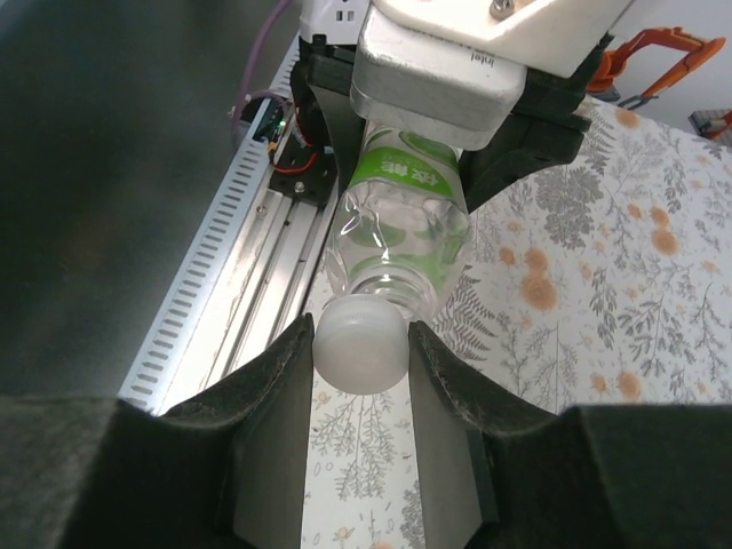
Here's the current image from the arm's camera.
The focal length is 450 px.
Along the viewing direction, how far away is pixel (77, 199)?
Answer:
18.4 in.
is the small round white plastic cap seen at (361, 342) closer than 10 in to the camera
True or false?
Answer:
True.
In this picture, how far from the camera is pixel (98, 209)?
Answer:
18.4 in.
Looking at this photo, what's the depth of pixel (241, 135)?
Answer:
21.3 in.
